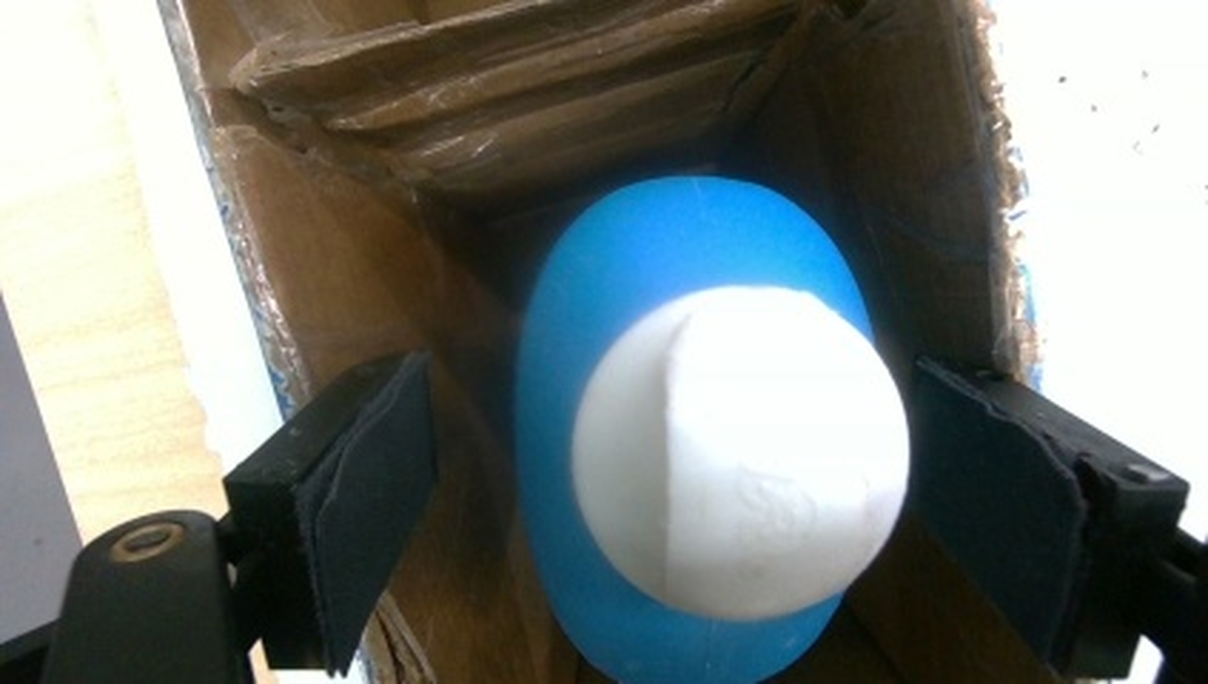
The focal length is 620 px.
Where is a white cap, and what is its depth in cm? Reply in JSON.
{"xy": [739, 448], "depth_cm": 5.2}
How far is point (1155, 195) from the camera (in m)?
0.245
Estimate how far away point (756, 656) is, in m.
0.091
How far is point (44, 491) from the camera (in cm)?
95.7
